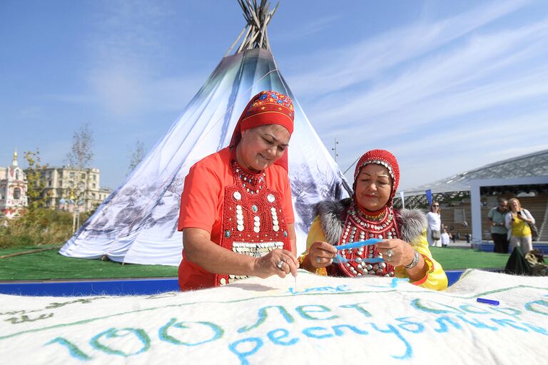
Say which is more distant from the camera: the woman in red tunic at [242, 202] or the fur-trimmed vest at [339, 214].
The fur-trimmed vest
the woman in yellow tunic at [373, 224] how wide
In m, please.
Approx. 0.52 m
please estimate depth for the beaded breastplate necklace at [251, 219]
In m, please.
Approx. 1.76 m
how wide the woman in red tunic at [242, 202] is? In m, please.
Approx. 0.39 m
